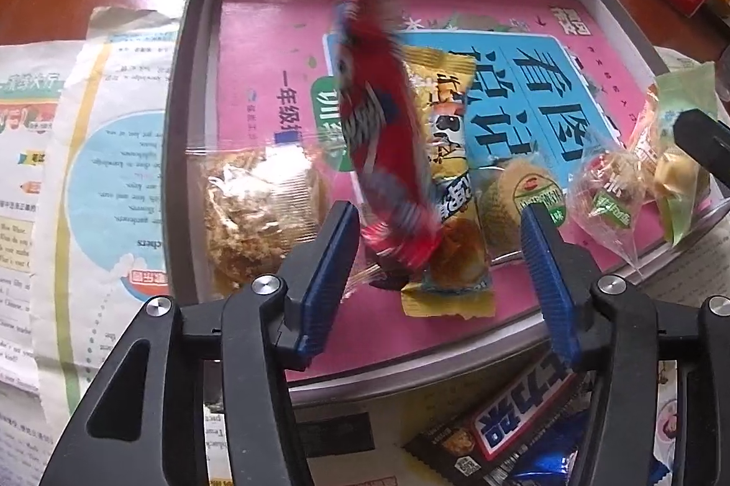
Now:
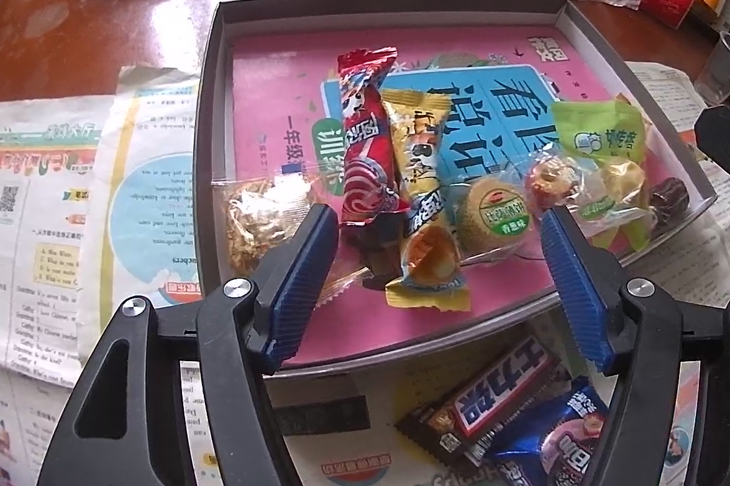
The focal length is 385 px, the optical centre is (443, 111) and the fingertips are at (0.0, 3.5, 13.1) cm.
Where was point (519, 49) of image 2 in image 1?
[541, 18]
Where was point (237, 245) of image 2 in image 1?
[216, 237]
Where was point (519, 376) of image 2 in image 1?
[546, 391]
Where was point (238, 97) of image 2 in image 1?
[225, 46]
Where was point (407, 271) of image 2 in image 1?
[429, 273]
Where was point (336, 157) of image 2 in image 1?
[339, 124]
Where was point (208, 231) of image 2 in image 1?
[180, 211]
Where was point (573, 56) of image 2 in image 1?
[596, 32]
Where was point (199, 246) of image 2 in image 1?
[168, 227]
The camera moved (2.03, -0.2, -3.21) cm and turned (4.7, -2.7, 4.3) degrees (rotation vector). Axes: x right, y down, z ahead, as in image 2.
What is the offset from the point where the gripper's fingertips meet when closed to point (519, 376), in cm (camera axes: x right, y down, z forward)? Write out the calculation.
Same point in image 1: (546, 391)
Lens distortion: too large to triangulate
Depth by eye ≈ 13.8 cm
Right of the camera ≈ 3.4 cm
Down from the camera ≈ 11.7 cm
From the fingertips = (right, down, depth) - fingertips = (3.4, 11.7, 13.8) - (0.0, 3.5, 13.1) = (3.4, 8.2, 0.7) cm
Between the fingers? no
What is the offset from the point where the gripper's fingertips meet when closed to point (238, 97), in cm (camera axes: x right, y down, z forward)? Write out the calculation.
Same point in image 1: (225, 46)
Lens distortion: too large to triangulate
Depth by eye ≈ 20.8 cm
Right of the camera ≈ -12.3 cm
Down from the camera ≈ -0.8 cm
From the fingertips = (right, down, depth) - fingertips = (-12.3, -0.8, 20.8) - (0.0, 3.5, 13.1) = (-12.3, -4.3, 7.7) cm
Between the fingers? no
